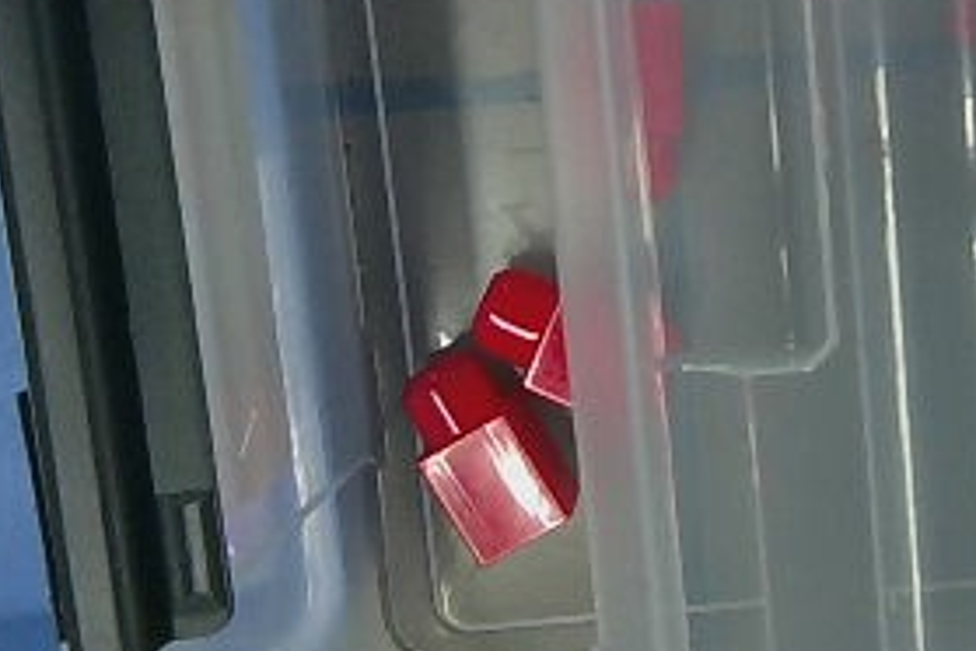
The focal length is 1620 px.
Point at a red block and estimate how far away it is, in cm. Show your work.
Position in the image: (491, 463)
Endpoints: (426, 365), (537, 535)
Apparent size = sqrt((537 - 426)^2 + (535 - 365)^2) = 203 px
Physical size ≈ 5.9 cm
Depth = focal length * physical size / apparent size = 1620 * 5.9 / 203 = 47.1 cm
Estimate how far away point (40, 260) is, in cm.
31.7
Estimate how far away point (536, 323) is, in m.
0.46
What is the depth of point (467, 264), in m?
0.49
